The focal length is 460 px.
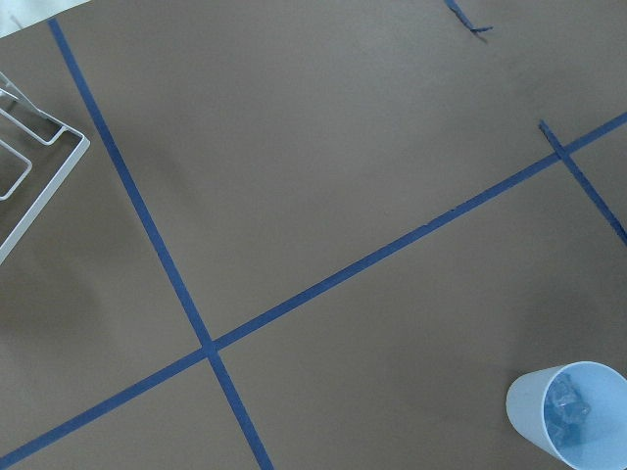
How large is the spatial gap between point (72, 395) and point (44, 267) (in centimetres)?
11.9

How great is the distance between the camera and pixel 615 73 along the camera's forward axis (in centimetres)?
49.7

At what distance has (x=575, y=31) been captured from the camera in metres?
0.510

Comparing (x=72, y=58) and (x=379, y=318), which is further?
(x=72, y=58)

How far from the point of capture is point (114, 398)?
1.291 feet

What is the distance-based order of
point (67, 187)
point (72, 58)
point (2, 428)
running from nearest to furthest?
point (2, 428), point (67, 187), point (72, 58)

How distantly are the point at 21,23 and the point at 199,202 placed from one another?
0.299 metres

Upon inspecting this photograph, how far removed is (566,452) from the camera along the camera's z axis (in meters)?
0.362

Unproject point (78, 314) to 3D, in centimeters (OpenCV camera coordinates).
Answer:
(-21.2, 7.0, 41.1)

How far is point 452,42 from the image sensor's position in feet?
1.640

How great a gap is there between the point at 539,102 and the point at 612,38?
12.8 cm

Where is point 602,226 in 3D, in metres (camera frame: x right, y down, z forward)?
(0.286, -0.011, 0.450)

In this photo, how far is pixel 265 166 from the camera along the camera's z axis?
454mm

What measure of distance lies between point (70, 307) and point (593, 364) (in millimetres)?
437

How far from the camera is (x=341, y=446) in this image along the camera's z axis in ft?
1.278

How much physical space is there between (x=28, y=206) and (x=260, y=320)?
0.247 metres

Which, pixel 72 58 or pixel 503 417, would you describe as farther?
pixel 72 58

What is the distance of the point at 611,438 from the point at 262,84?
44.2cm

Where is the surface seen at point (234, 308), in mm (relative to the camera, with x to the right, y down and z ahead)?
(-73, 65, 417)

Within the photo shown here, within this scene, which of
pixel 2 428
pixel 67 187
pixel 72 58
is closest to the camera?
pixel 2 428

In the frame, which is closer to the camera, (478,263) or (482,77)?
(478,263)

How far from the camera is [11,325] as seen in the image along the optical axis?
0.406m

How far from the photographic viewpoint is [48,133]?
45.1 centimetres
